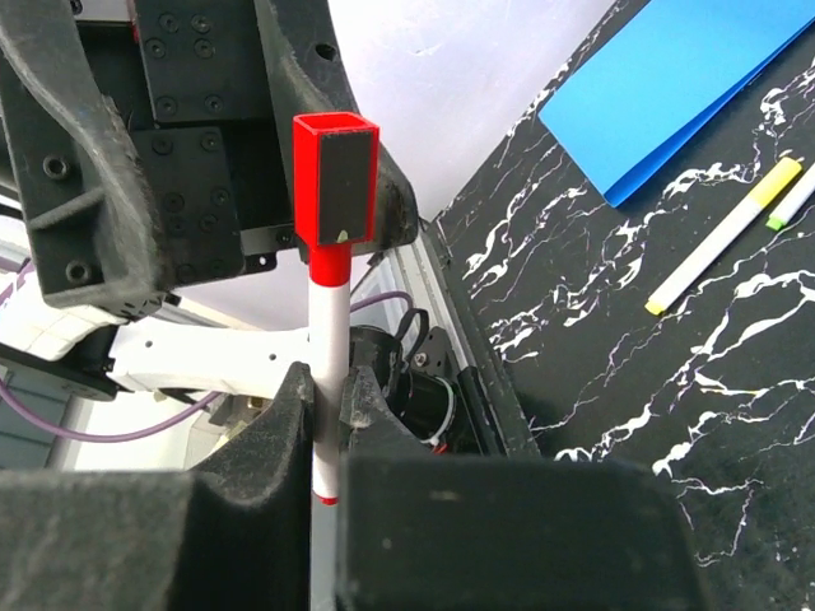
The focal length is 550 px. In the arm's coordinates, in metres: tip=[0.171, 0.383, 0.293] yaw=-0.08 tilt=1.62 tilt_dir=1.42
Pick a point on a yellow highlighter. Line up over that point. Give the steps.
Yellow highlighter: at (773, 183)
Going straight down, the gripper lands at: (803, 575)
Error right in the image ≈ 0.103 m (measured in the arm's xy plane; from this camera angle, the point appears left of the landing spot)
Error up in the image ≈ 0.198 m
Image right, in the arm's axes = (cos(yaw), sin(yaw)) = (cos(-0.08), sin(-0.08)) = (0.997, -0.080)
Image up, in the arm's axes = (-sin(yaw), cos(yaw)) = (0.080, 0.997)
Move = error right * image right + error up * image up = 0.103 * (0.997, -0.080) + 0.198 * (0.080, 0.997) = (0.119, 0.189) m
Goal = tip + move = (0.171, 0.383) + (0.119, 0.189) = (0.290, 0.572) m
Length of the move = sqrt(0.119^2 + 0.189^2) = 0.223 m
Lined up already (within 0.02 m)? 0.223 >= 0.02, so no
